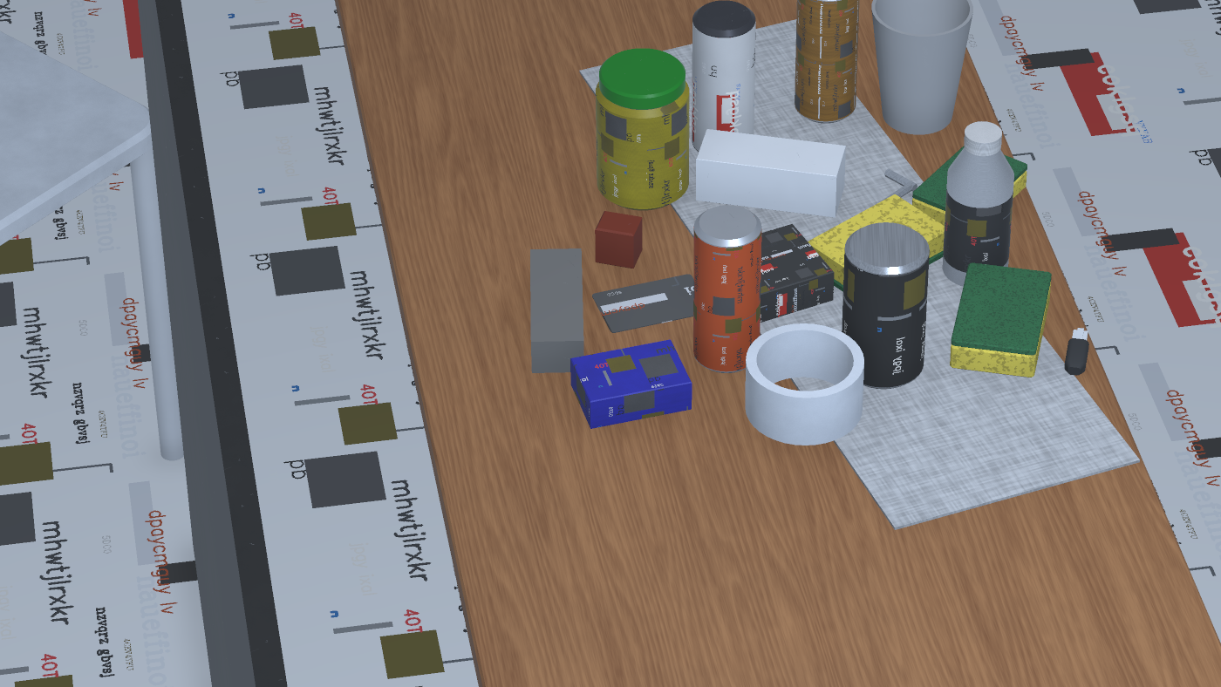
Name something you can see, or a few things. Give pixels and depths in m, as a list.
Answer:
- cup (920,60): 3.354 m
- can (887,301): 3.081 m

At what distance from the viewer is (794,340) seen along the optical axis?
10.269ft

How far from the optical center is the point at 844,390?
3.067 meters

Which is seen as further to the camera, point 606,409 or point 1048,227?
point 1048,227

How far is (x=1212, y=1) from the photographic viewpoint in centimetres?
517.6

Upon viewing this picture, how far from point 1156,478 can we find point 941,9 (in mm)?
1162

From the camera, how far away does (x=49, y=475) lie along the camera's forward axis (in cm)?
445.6

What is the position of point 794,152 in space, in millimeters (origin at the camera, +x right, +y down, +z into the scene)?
(155, -160, 3318)

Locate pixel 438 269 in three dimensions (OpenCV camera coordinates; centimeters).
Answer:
(-14.2, -6.1, 327.2)

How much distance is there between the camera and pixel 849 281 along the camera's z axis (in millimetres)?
3091

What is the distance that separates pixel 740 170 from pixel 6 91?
120.7 cm

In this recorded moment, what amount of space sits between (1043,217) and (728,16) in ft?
5.124

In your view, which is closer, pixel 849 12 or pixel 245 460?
pixel 245 460

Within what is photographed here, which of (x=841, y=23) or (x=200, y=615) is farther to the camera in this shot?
(x=200, y=615)

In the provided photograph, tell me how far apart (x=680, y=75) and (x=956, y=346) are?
0.337 meters

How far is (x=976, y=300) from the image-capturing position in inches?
125.26

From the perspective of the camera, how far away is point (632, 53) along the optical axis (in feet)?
10.828

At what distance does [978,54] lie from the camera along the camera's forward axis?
508.6cm
